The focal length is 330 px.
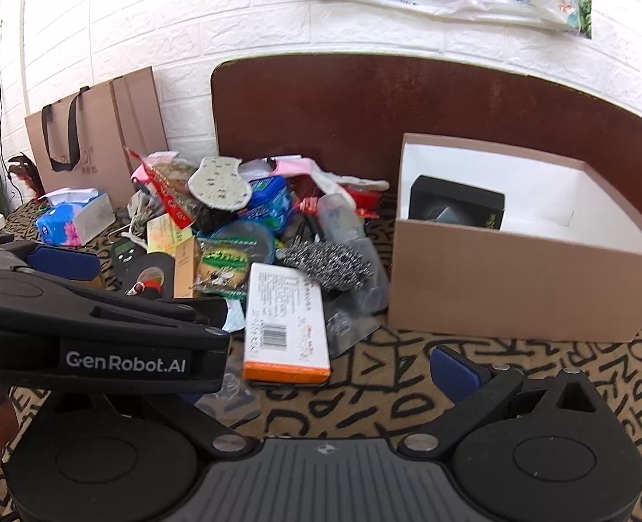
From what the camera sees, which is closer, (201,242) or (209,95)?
(201,242)

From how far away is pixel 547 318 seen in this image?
0.747 ft

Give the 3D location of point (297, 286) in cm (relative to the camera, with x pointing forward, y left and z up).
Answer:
(31.0, 2.2, -2.4)

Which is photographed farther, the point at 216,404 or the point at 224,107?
the point at 224,107

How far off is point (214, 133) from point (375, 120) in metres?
0.303

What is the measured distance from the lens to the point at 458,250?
223 millimetres

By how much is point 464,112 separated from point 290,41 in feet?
0.959

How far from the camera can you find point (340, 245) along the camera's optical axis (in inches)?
12.84

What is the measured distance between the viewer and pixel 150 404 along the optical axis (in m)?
0.066

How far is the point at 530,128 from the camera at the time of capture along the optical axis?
379 mm

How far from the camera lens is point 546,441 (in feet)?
0.154

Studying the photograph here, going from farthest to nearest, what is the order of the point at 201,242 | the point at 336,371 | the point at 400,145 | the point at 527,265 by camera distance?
1. the point at 400,145
2. the point at 201,242
3. the point at 336,371
4. the point at 527,265

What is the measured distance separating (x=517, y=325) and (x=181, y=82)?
2.134 feet

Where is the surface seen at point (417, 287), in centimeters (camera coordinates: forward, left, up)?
(25.6, -7.8, -2.1)

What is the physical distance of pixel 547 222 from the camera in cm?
42.3

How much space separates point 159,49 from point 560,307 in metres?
0.738

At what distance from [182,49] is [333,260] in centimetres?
50.7

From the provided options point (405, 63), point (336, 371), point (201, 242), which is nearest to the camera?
point (336, 371)

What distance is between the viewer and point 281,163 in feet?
1.525

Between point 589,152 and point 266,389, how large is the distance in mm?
542

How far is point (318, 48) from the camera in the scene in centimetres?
43.6

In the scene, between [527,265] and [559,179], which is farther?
[559,179]

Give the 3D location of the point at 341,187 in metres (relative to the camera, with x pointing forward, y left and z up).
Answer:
(0.449, -0.029, 0.102)
